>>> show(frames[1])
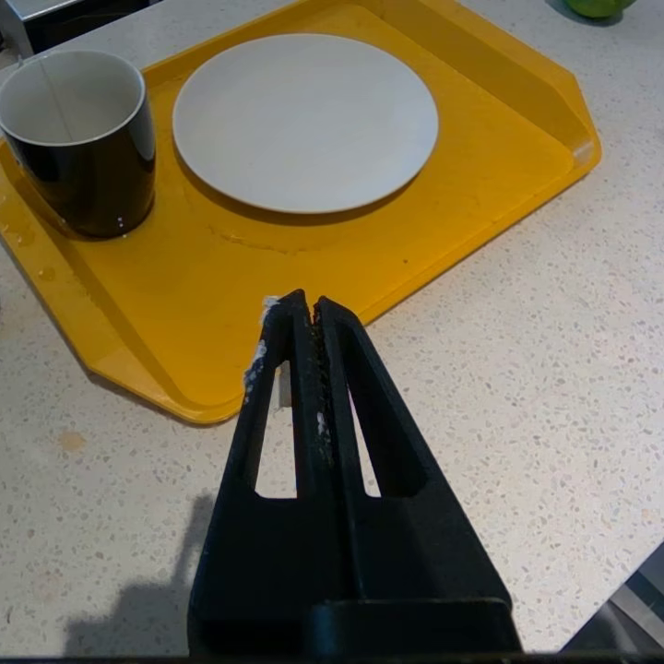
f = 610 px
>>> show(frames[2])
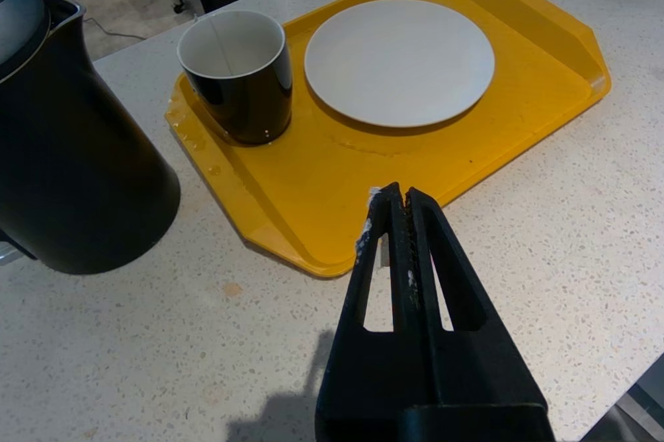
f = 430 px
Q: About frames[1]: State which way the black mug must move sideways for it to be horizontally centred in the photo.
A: Right
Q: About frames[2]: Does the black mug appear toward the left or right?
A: Left
